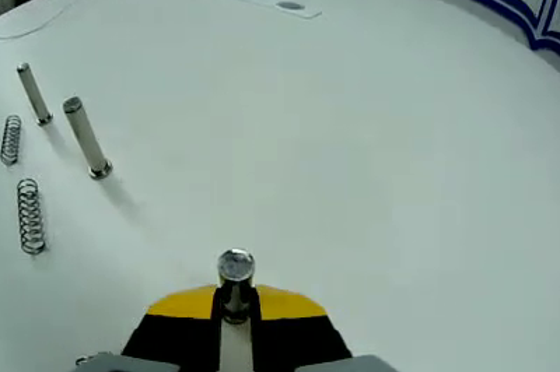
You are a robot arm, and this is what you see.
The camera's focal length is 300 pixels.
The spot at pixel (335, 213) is 0 millimeters above the tabletop.
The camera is 145 millimeters above the tabletop.
